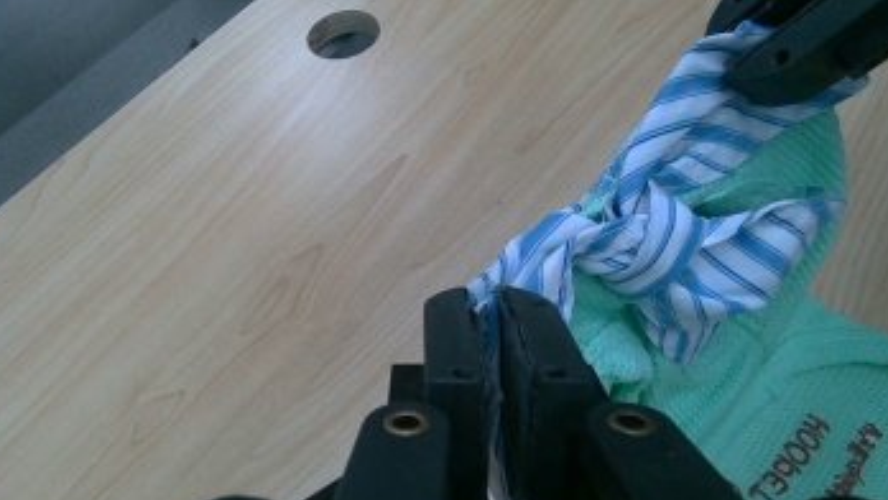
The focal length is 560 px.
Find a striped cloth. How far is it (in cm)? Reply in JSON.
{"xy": [697, 269], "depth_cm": 11.3}
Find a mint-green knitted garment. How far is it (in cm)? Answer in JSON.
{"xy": [817, 411], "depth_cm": 21.1}
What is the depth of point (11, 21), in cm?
138.1
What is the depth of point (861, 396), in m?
0.212
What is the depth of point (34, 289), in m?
0.298
